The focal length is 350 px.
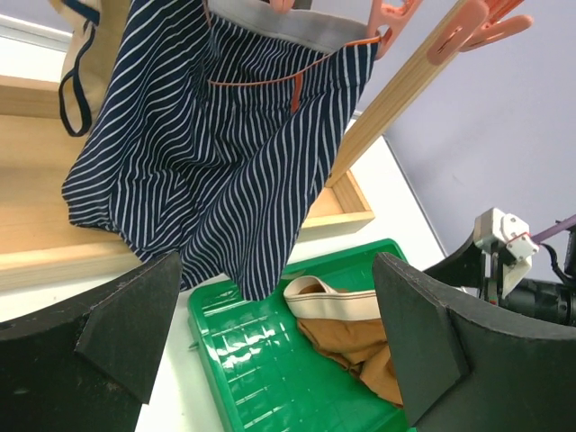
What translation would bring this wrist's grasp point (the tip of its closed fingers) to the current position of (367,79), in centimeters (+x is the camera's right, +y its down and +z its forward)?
(5.3, -10.3, 6.5)

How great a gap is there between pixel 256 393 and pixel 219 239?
0.646 feet

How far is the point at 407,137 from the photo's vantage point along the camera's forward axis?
928 mm

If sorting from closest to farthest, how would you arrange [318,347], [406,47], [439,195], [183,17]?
[183,17] → [318,347] → [406,47] → [439,195]

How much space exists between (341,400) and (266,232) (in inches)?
11.27

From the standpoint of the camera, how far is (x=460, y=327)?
7.7 centimetres

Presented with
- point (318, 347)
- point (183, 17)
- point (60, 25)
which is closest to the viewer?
point (183, 17)

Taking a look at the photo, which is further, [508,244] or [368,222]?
[368,222]

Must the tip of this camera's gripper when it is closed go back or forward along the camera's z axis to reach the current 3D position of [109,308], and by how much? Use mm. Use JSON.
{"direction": "back", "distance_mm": 57}

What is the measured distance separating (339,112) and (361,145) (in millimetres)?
381

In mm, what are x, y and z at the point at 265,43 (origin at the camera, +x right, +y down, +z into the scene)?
(-21, -150, 297)

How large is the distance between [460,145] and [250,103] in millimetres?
671

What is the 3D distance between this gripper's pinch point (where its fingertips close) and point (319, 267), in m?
0.355

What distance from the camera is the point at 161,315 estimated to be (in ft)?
0.424

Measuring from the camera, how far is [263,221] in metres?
0.293

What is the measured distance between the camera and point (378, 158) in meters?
0.839

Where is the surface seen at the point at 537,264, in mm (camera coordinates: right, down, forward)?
(485, 84, 683)

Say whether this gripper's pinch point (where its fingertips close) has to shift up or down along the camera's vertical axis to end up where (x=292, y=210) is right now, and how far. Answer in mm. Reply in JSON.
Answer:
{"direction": "up", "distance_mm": 25}

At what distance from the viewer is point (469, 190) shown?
2.606 ft

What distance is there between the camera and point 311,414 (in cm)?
42.3

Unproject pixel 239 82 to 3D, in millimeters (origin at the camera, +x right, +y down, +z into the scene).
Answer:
(-45, -123, 310)

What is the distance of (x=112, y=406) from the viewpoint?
0.094 m

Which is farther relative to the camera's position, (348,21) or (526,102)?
(526,102)

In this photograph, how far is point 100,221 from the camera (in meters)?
0.321

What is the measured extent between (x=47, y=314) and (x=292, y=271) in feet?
1.227

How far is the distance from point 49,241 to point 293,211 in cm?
27.5
